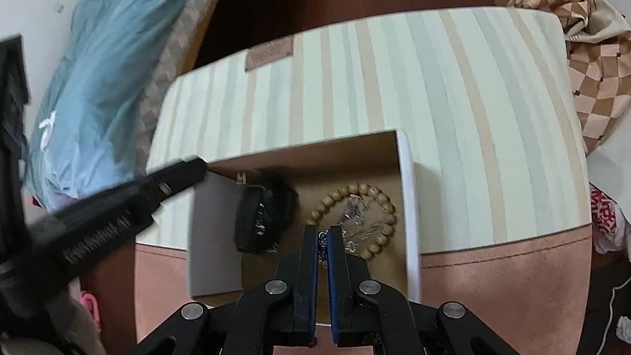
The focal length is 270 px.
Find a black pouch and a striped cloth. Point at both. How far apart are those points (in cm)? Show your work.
Black pouch: at (266, 204), depth ≈ 22.1 cm
Striped cloth: at (475, 85), depth ≈ 21.2 cm
Gap across the image ≈ 21.6 cm
Depth gap = 22.1 - 21.2 = 0.9 cm
Straight-line distance = sqrt(gap across the image^2 + depth gap^2) = sqrt(21.6^2 + 0.9^2) = 21.6 cm
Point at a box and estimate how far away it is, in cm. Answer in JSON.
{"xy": [378, 160], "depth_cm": 20.8}
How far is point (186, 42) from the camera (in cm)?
52.7
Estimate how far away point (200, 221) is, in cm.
21.7
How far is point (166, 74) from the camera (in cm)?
49.1
